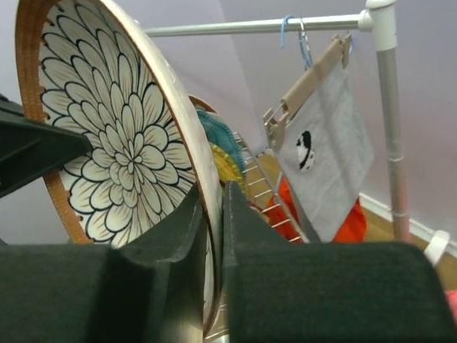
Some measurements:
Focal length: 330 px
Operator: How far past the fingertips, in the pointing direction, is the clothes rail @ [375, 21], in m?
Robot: Along the tool axis, the clothes rail @ [375, 21] sits beyond the tool tip by 0.256 metres.
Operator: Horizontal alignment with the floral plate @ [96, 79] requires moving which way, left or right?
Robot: In the photo, the floral plate @ [96, 79] is found to the left of the gripper.
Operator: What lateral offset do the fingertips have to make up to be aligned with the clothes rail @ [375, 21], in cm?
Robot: For the fingers to line up with the clothes rail @ [375, 21], the hand should shift 17.0 centimetres right.
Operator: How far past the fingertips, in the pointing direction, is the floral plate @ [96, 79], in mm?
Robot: Along the gripper's pointing direction, the floral plate @ [96, 79] lies ahead of the fingertips by 86 millimetres.
